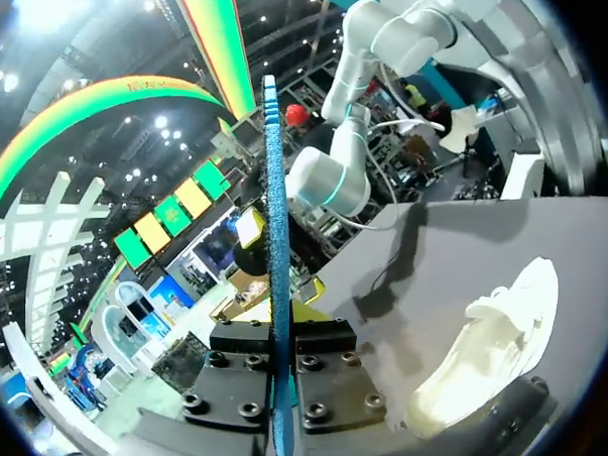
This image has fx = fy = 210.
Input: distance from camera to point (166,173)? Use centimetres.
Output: 591.6
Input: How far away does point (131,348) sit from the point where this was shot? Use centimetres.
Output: 375.7
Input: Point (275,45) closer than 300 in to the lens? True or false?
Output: True
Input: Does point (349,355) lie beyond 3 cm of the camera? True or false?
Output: True
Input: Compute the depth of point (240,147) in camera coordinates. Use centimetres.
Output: 218.1
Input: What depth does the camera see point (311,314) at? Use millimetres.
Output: 93
